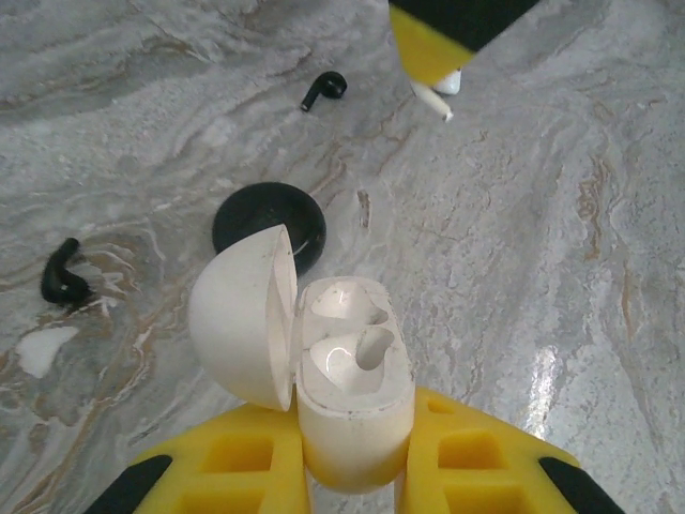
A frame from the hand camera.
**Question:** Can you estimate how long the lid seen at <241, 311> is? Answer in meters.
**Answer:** Roughly 0.030 m.

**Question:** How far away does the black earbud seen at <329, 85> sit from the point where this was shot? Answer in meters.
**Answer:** Roughly 0.245 m from the viewpoint.

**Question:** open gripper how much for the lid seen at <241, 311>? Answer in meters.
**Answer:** It's about 0.019 m across.

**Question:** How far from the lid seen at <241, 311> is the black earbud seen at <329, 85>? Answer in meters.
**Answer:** Around 0.211 m, point to point.

